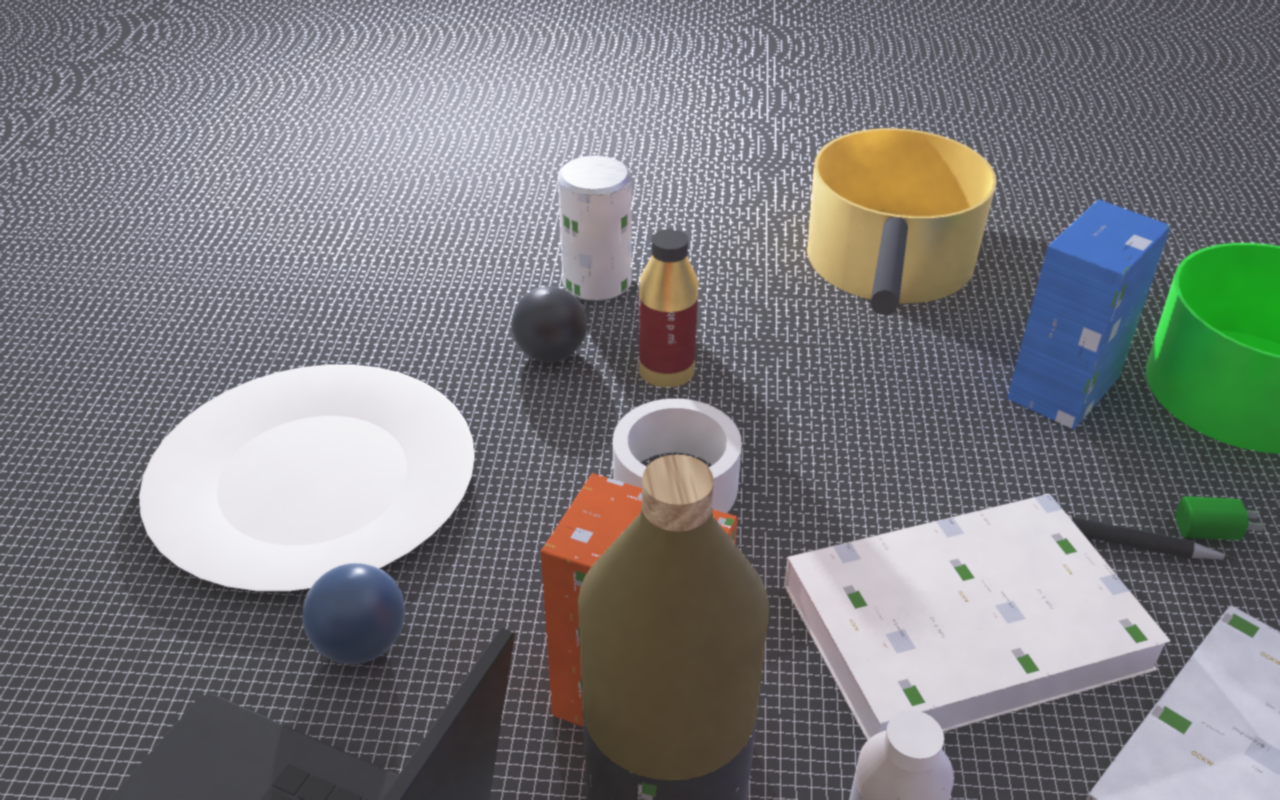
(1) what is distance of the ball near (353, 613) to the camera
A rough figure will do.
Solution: About 767 millimeters.
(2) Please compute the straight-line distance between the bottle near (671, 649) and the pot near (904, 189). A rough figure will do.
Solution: It comes to 830 millimeters.
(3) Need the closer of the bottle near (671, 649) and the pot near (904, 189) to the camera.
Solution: The bottle, by the look of it.
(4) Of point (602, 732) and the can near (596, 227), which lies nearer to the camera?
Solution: The nearer one is point (602, 732).
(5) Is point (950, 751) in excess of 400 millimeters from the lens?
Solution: yes
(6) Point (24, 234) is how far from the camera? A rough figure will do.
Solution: Depth: 1214 millimeters.
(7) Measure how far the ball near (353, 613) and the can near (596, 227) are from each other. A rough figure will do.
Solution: roughly 447 millimeters
